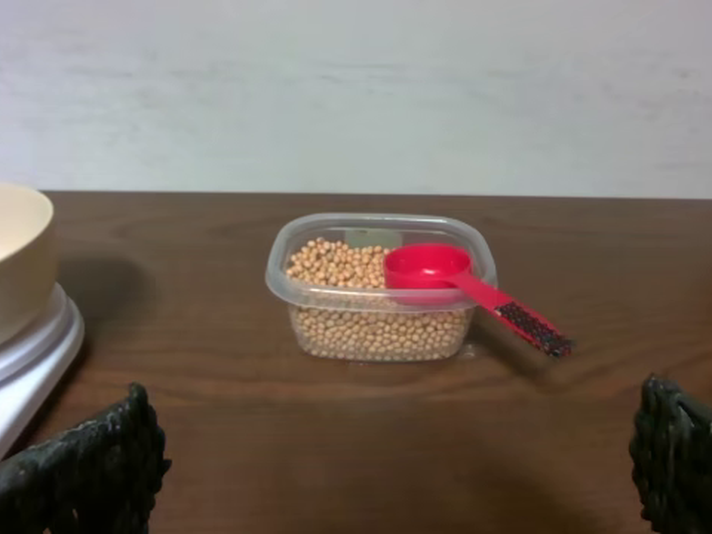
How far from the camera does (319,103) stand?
0.56m

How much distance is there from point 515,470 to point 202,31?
0.51 metres

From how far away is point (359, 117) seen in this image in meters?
0.57

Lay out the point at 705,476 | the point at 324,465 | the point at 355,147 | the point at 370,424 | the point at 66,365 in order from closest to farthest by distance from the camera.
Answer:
the point at 705,476 < the point at 324,465 < the point at 370,424 < the point at 66,365 < the point at 355,147

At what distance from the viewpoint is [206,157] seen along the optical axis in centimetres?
59.3

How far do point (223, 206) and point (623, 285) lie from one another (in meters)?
0.45

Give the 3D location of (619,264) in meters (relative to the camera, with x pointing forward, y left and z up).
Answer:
(0.470, -0.268, 0.002)

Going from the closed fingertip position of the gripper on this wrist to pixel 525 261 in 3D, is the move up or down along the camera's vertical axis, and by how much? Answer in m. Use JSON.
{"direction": "up", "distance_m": 0.040}

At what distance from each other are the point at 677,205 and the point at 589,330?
34.2 cm

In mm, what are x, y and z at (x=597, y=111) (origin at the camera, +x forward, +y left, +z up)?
(565, -295, 189)

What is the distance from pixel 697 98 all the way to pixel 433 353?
1.636ft

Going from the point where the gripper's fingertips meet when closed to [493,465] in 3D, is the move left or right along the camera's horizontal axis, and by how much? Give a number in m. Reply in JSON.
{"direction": "right", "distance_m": 0.074}

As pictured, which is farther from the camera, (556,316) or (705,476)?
(556,316)

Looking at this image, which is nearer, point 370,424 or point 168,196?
point 370,424

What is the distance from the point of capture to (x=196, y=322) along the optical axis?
0.40 metres

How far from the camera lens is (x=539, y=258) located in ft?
1.58

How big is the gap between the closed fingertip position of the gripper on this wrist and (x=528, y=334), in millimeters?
186

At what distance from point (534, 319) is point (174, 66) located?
0.48 meters

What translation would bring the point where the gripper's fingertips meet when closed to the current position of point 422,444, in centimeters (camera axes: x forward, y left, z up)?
(19.6, -3.4, -7.3)

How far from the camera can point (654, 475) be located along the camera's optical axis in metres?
0.08

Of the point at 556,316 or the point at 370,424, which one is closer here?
the point at 370,424

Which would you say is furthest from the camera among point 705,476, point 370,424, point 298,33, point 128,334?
point 298,33

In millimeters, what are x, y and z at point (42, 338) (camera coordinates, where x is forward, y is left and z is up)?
(320, 200, -46)

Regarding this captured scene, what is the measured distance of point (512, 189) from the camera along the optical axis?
24.30 inches

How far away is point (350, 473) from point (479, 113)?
0.45 m

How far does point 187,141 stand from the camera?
0.58 metres

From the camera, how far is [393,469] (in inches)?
10.88
